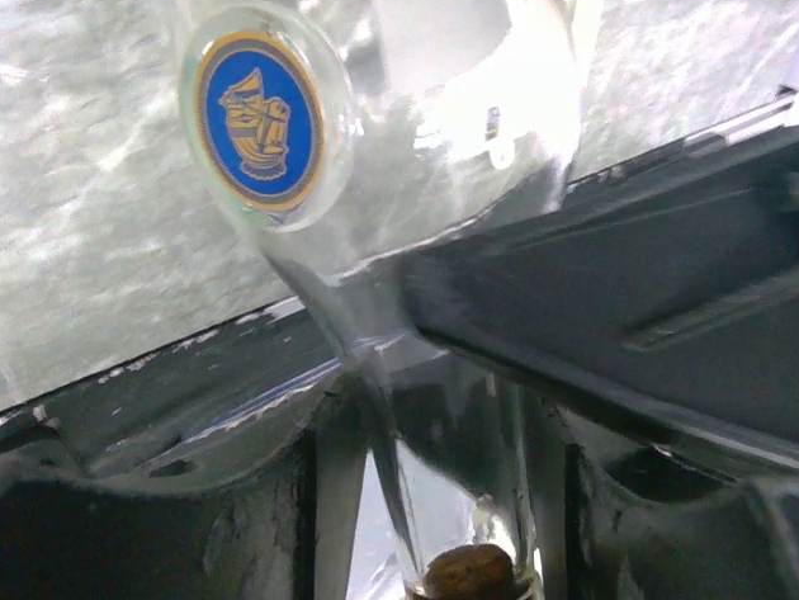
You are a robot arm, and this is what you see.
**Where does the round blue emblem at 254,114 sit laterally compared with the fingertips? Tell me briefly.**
3.1 cm to the left.

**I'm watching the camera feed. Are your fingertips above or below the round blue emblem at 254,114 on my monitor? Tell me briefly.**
In the photo, the fingertips are below the round blue emblem at 254,114.

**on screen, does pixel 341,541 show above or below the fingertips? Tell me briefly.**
Pixel 341,541 appears below the fingertips in the picture.

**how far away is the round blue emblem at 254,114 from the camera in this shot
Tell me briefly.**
Estimated at 9.3 cm.

